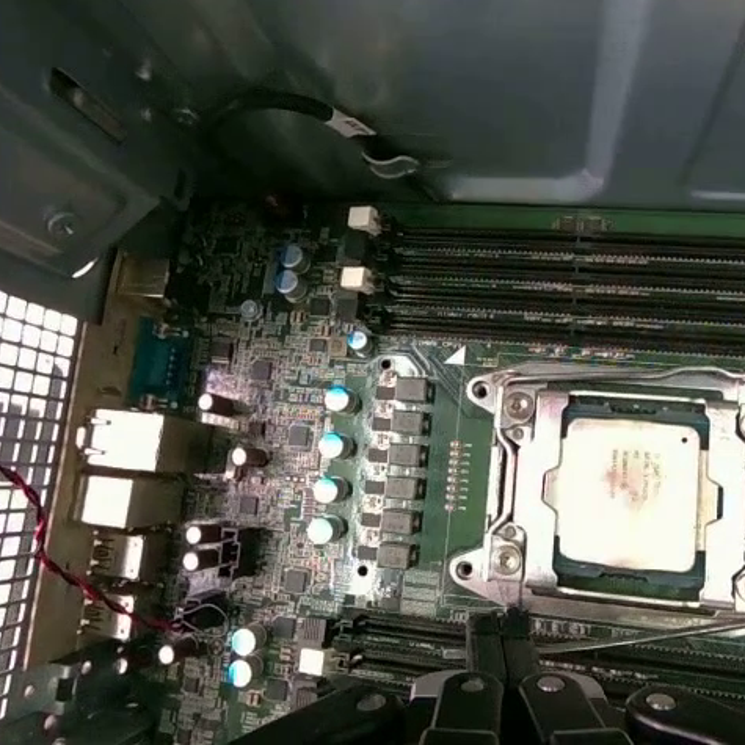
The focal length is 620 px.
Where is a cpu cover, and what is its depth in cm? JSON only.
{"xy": [527, 497], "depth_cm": 18.5}
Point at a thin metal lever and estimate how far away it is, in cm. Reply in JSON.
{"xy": [683, 631], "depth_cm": 17.8}
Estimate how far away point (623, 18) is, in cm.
12.6
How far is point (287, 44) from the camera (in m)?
0.146
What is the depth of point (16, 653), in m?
0.168
